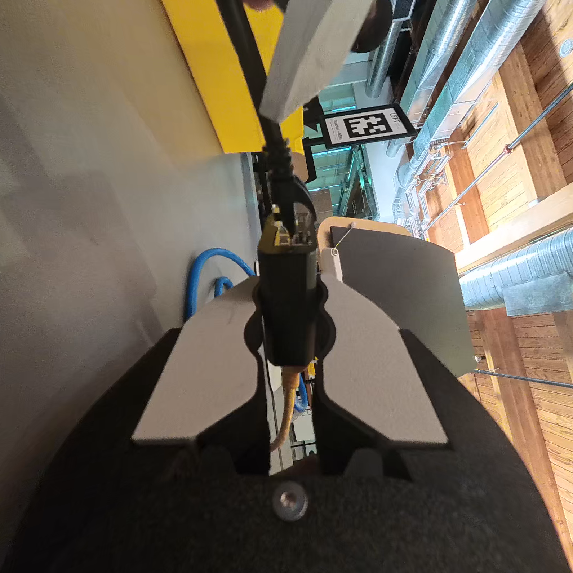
Tell me which of the spot at pixel (365, 279) and the spot at pixel (423, 180) is more distant from the lens. Use a full sentence.

Looking at the spot at pixel (365, 279) and the spot at pixel (423, 180), the one further back is the spot at pixel (423, 180).

Depth reading at the spot at pixel (135, 68)? Use a full sentence.

The distance between the camera and the spot at pixel (135, 68) comes out to 17.1 cm.

From where this photo was taken, how far away is the spot at pixel (390, 106)? Use a full sentence.

The estimated depth of the spot at pixel (390, 106) from the camera is 114.4 cm.

Could you estimate how far the spot at pixel (156, 110) is from the camera? Use a full sentence.

The camera depth at the spot at pixel (156, 110) is 19.0 cm.

Range to the spot at pixel (300, 258)? Use a full sentence.

The spot at pixel (300, 258) has a depth from the camera of 9.9 cm.

Report the depth value at the spot at pixel (207, 108). Use a full sentence.

In this image, the depth of the spot at pixel (207, 108) is roughly 32.1 cm.

How much distance lies between the spot at pixel (423, 180) and the spot at pixel (156, 110), point to point? Use a full sentence.

The real-world distance between the spot at pixel (423, 180) and the spot at pixel (156, 110) is approximately 557.6 cm.

